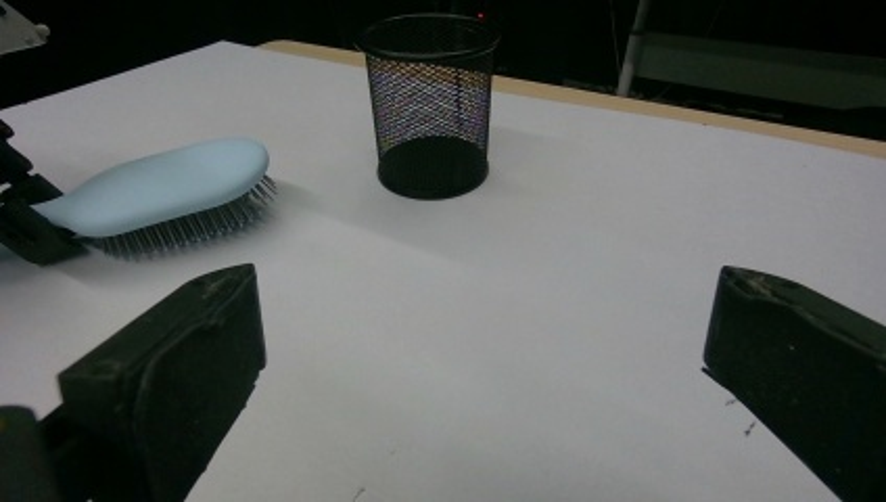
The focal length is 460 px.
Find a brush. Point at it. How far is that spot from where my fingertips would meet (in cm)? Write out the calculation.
Where the fingertips would meet: pixel (477, 276), depth ≈ 11.2 cm
Brush: pixel (180, 197), depth ≈ 26.4 cm
Forward = object depth - fingertip depth = 26.4 - 11.2 = 15.2 cm
Right of the fingertips ≈ -16.1 cm
Down from the fingertips ≈ -3.7 cm
Straight-line distance = √(forward² + right² + down²) = √(15.2² + (-16.1)² + (-3.7)²) = 22.4 cm
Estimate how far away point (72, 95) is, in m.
0.47
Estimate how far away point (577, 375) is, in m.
0.20
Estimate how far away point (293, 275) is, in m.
0.26
